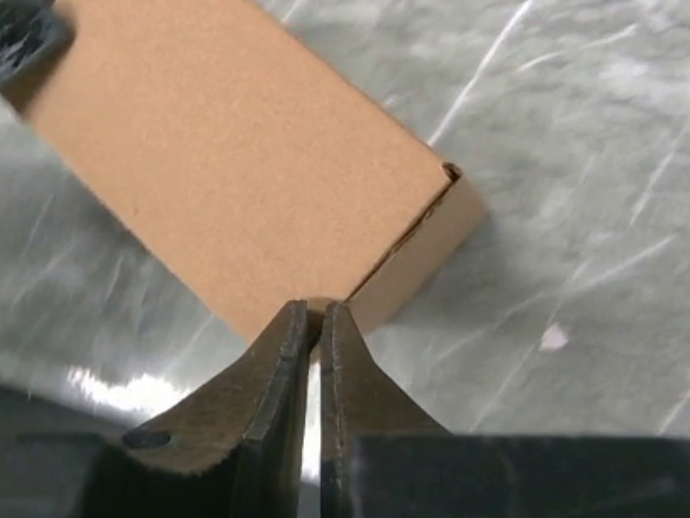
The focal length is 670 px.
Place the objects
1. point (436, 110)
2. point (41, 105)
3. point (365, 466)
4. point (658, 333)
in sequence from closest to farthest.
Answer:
point (365, 466) → point (41, 105) → point (658, 333) → point (436, 110)

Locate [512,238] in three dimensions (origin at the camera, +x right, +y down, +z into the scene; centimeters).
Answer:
(6.1, -0.8, 24.4)

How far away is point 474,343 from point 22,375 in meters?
0.18

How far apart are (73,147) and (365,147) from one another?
77 millimetres

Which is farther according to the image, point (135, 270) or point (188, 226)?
point (135, 270)

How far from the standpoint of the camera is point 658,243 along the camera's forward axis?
23.6 cm

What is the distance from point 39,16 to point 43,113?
0.03 metres

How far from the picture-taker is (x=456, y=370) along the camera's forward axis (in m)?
0.24

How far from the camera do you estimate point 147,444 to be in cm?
6.9

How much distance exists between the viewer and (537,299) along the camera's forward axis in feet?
0.79

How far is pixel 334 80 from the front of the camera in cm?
14.4

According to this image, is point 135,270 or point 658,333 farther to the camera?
point 135,270

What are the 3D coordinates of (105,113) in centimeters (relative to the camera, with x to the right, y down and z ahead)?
(-5.9, -3.6, 16.2)

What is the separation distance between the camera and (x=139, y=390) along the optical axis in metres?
0.26

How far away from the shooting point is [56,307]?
0.27 meters

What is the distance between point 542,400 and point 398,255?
11.6cm

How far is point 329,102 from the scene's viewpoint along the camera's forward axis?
0.472 ft

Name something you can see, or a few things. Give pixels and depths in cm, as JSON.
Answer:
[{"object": "paper box", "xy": [233, 142], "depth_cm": 15.1}]
